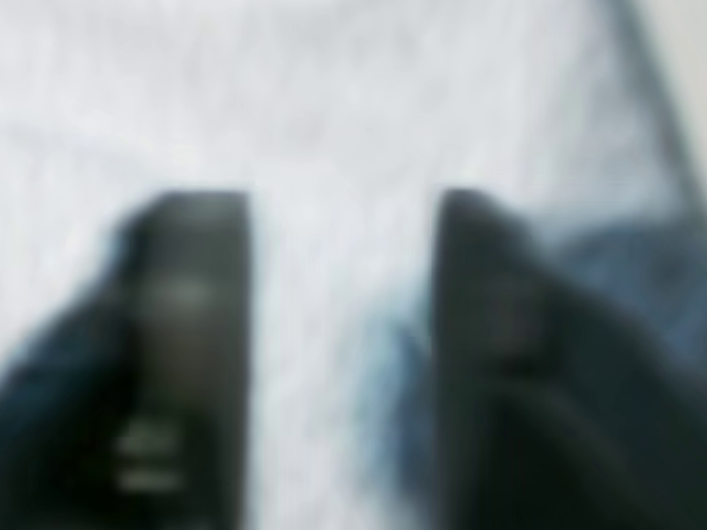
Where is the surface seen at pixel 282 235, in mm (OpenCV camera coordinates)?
(-14, -5, 164)

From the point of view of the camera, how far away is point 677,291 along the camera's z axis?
144mm

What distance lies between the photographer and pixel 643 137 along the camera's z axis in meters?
0.155

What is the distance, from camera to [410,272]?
0.150 m

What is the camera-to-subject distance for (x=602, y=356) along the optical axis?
0.270 feet

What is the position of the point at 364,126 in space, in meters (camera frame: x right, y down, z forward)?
(0.002, -0.027, 0.171)

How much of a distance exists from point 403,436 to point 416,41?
8.0 centimetres

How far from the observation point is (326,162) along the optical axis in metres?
0.170

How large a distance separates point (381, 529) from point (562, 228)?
61 mm

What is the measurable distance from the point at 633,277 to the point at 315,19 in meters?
0.084

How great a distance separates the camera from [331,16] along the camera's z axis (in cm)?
18.1

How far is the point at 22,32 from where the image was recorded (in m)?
0.204

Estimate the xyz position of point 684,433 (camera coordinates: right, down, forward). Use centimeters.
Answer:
(2.8, 1.4, 7.3)

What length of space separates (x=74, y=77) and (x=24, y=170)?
0.94 inches

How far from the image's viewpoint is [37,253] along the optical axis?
0.605 feet

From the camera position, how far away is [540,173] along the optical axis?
15.8 centimetres
